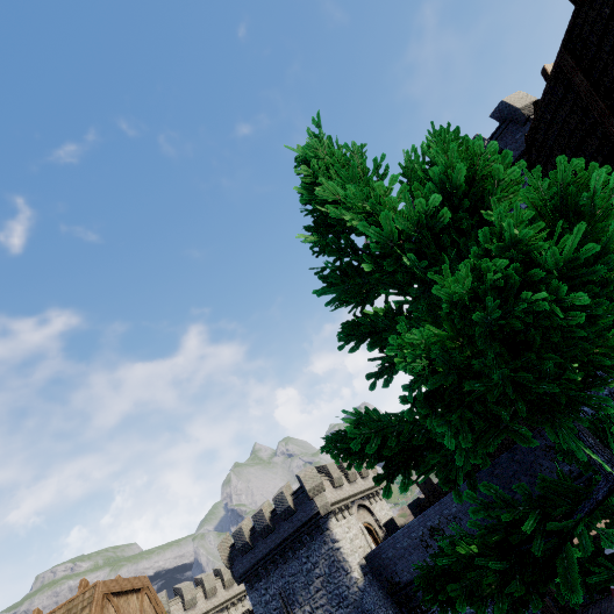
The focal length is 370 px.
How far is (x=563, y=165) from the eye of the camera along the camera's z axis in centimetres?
180

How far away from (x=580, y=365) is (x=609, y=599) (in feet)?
80.5

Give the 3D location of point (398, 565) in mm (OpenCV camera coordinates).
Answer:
(6112, 17235, 25638)

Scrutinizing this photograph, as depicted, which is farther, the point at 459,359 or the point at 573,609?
the point at 573,609

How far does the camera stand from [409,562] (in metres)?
25.1

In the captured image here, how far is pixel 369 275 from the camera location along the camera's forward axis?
11.4 ft

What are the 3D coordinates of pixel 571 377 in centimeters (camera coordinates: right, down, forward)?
(132, 34, 187)

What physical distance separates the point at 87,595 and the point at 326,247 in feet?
45.4

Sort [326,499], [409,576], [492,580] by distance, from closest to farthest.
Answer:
[492,580], [409,576], [326,499]

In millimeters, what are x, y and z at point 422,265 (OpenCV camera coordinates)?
(738, -270, 2366)

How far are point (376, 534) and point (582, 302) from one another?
3515 centimetres

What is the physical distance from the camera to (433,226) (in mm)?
2378

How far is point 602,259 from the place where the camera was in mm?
1927

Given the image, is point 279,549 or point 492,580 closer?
point 492,580

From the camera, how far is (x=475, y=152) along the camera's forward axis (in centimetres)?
249

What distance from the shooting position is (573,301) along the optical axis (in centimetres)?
164

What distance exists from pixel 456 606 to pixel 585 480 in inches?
887

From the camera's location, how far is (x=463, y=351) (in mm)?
1773

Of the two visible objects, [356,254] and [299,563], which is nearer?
[356,254]

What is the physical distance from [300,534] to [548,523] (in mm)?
30194

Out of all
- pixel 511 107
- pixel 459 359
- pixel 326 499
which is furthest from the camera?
pixel 326 499

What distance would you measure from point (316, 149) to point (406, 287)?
2.31m

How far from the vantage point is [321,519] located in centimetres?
2806
